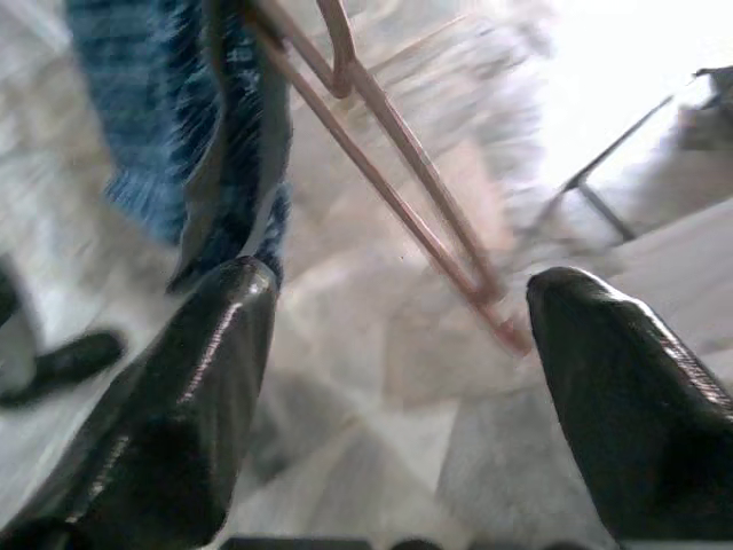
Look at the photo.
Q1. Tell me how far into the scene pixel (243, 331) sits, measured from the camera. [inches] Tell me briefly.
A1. From the viewpoint of this photo, pixel (243, 331) is 3.0in away.

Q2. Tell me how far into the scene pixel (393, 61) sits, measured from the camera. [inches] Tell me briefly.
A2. From the viewpoint of this photo, pixel (393, 61) is 48.1in away.

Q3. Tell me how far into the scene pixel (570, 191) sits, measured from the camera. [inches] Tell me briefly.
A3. From the viewpoint of this photo, pixel (570, 191) is 45.9in away.

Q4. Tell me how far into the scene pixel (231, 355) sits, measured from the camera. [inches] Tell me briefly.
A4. From the viewpoint of this photo, pixel (231, 355) is 2.8in away.

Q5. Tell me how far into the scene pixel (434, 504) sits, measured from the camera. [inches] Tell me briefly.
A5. From the viewpoint of this photo, pixel (434, 504) is 29.9in away.

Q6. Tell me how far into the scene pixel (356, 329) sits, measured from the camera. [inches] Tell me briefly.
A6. From the viewpoint of this photo, pixel (356, 329) is 33.6in away.

